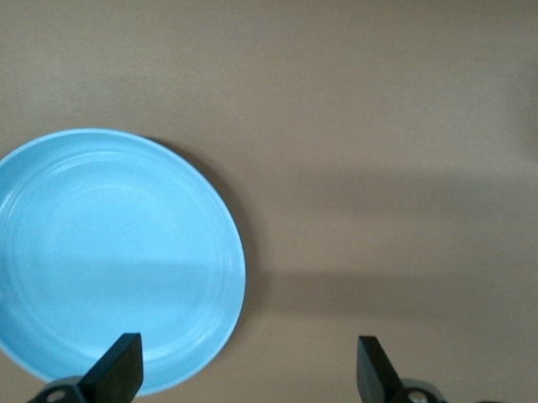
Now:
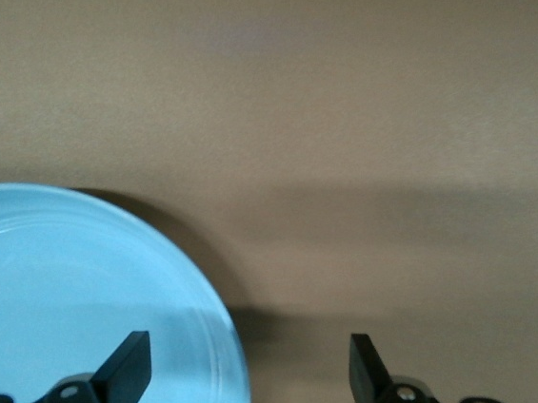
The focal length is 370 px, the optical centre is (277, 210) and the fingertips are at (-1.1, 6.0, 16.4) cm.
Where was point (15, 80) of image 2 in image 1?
[84, 58]
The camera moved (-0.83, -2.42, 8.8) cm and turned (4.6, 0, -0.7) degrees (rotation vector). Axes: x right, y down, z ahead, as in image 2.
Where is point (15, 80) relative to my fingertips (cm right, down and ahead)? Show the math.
Match in image 1: (84, 58)
Lens distortion: small
Corrected for the turn = (84, 58) rotated by (-4.6, 0, 0.7) degrees = (91, 89)
Disparity in x = 91 - 15 = 76 px
Pixels from centre = 91 - 277 = -186 px
Depth = (focal length · move right - pixels from centre · move ahead) / disparity = (370 · (-0.83) - (-186) · 8.8) / 76 = (-307.1 - (-1636.8)) / 76 = 1329.7 / 76 = 17.5 cm
Right of the camera ≈ -12.6 cm
Down from the camera ≈ -6.3 cm
From the fingertips = (right, down, depth) - fingertips = (-12.6, -6.3, 17.5) - (-1.1, 6.0, 16.4) = (-11.5, -12.3, 1.1) cm
Between the fingers? no
